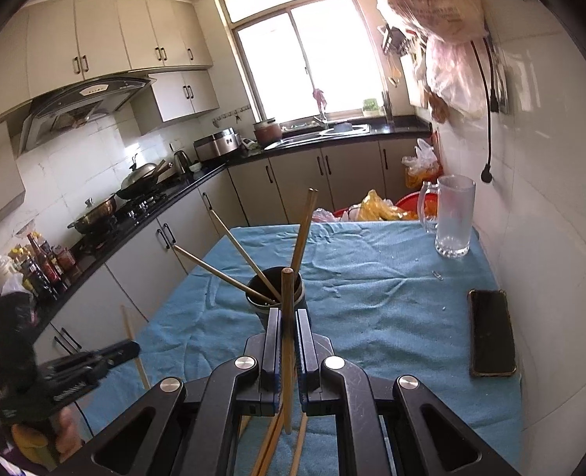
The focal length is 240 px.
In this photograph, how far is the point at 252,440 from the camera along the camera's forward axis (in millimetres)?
220

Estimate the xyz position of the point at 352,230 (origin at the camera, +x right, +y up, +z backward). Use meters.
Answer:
(0.147, 0.018, -0.582)

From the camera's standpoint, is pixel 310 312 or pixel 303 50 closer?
pixel 310 312

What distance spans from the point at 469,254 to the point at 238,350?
0.487m

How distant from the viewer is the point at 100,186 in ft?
3.980

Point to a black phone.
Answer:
(490, 330)

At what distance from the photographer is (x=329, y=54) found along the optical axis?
5.047 feet

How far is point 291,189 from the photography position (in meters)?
1.660

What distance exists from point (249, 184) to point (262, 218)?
0.295 metres

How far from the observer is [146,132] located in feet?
4.873

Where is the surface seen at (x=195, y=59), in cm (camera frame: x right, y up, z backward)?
(-80.1, 154.0, -150.1)

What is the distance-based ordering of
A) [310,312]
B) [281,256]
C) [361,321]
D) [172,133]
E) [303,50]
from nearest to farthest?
[361,321] → [310,312] → [281,256] → [303,50] → [172,133]

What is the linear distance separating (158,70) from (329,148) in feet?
4.515

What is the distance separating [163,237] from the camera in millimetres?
1166

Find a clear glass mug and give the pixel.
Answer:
[453, 221]

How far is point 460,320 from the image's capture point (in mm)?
293

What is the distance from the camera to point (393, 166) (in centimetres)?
133.0

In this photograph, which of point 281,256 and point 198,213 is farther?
point 198,213

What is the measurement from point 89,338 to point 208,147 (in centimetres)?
147.4
